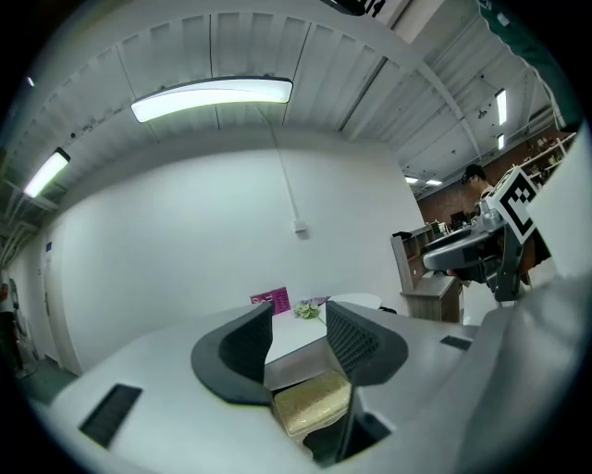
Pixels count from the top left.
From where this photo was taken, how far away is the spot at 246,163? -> 115.1 cm
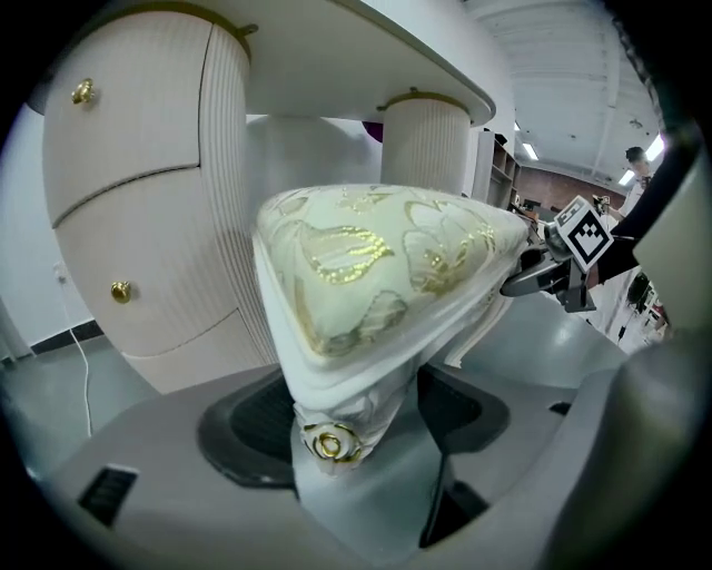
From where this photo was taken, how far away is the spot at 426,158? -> 37.5 cm
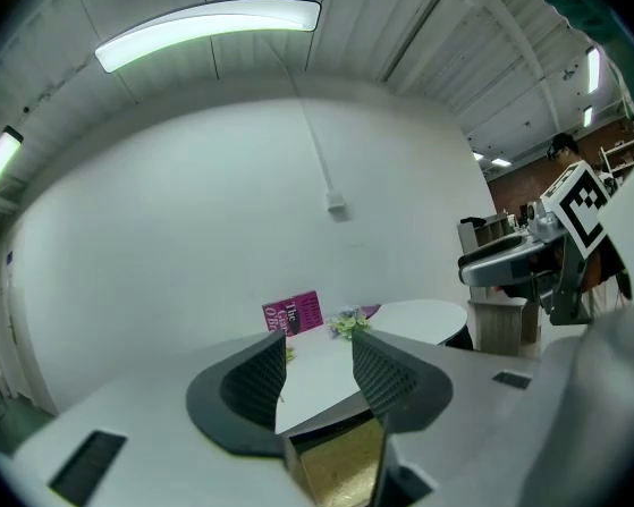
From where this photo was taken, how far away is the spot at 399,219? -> 100.0 cm
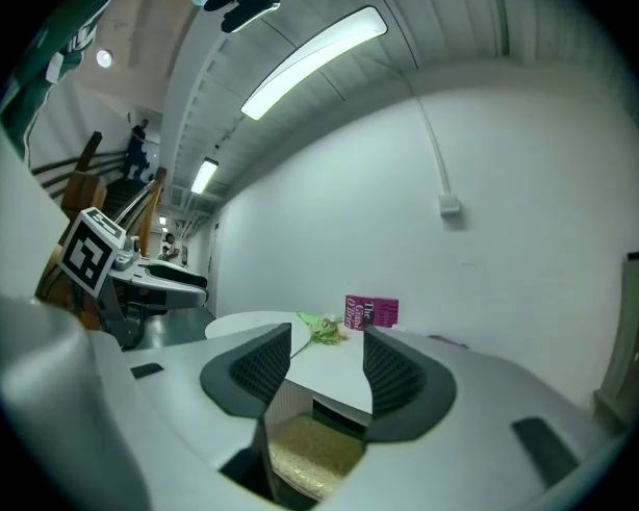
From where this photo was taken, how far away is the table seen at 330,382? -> 32.8 cm
